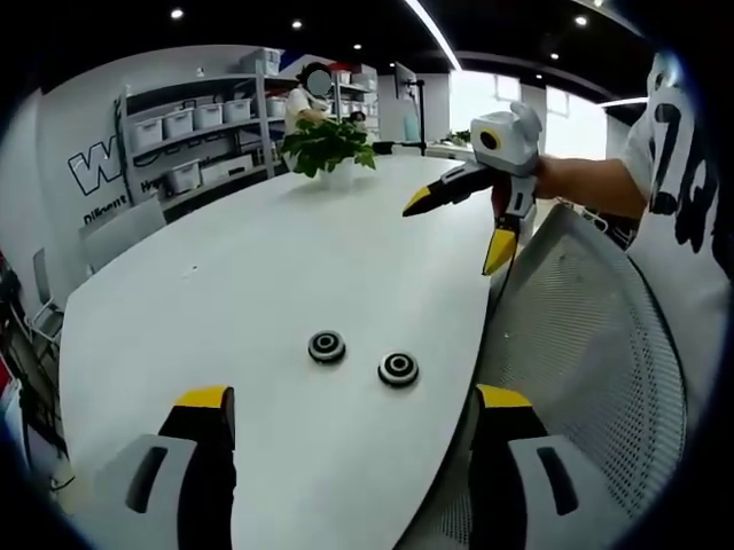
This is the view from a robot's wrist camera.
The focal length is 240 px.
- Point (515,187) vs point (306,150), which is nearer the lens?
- Point (515,187).
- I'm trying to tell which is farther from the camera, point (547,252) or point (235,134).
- Point (235,134).
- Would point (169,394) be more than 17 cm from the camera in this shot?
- Yes.
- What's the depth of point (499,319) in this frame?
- 32.8 cm.
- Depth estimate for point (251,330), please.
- 32.3 cm.
